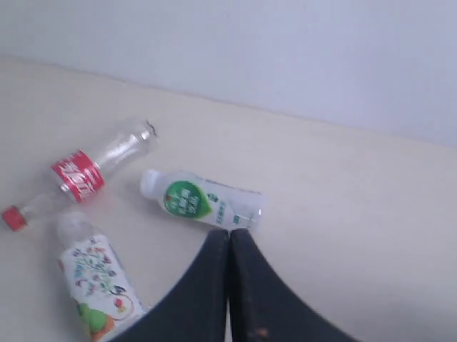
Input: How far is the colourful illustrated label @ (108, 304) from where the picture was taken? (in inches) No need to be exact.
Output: 15 in
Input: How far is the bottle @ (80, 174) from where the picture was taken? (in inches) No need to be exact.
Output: 20 in
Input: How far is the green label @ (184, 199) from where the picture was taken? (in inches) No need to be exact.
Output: 19 in
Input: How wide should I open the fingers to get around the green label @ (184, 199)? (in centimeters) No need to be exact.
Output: 6 cm
